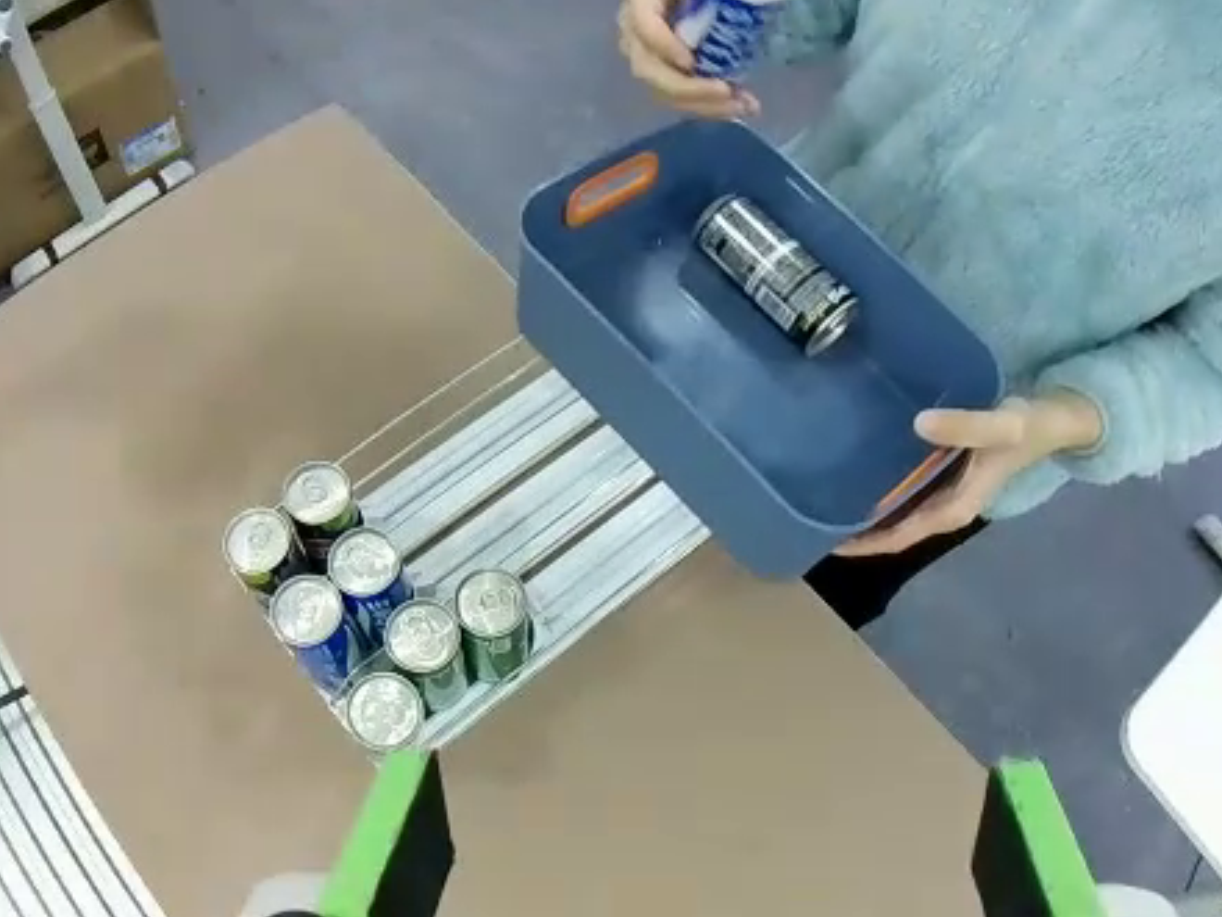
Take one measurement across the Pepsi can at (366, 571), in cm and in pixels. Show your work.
Real span ~ 6.5 cm
Edge pixels: (347, 535), (390, 616)
Apparent span = sqrt((390 - 347)**2 + (616 - 535)**2) = 92 px
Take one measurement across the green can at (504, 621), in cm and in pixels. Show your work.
Real span ~ 4.8 cm
Edge pixels: (461, 632), (528, 615)
Apparent span = sqrt((528 - 461)**2 + (632 - 615)**2) = 69 px
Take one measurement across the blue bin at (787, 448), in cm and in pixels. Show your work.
Real span ~ 30.5 cm
Edge pixels: (588, 165), (907, 502)
Apparent span = sqrt((907 - 588)**2 + (502 - 165)**2) = 464 px
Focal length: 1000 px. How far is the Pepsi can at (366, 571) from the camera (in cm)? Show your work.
Depth = focal length * real span / apparent span = 1000 * 6.5 / 92 = 70.7 cm
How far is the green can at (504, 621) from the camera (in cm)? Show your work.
Depth = focal length * real span / apparent span = 1000 * 4.8 / 69 = 69.6 cm
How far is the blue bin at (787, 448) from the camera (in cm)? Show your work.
Depth = focal length * real span / apparent span = 1000 * 30.5 / 464 = 65.7 cm
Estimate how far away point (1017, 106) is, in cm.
60.0
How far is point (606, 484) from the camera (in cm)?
87.1
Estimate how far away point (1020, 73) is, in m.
0.587
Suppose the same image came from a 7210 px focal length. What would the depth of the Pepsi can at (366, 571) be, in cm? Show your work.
Depth = focal length * real span / apparent span = 7210 * 6.5 / 92 = 509.4 cm
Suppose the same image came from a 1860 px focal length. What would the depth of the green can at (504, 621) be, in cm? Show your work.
Depth = focal length * real span / apparent span = 1860 * 4.8 / 69 = 129.4 cm
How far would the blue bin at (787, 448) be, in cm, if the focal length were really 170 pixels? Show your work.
Depth = focal length * real span / apparent span = 170 * 30.5 / 464 = 11.2 cm
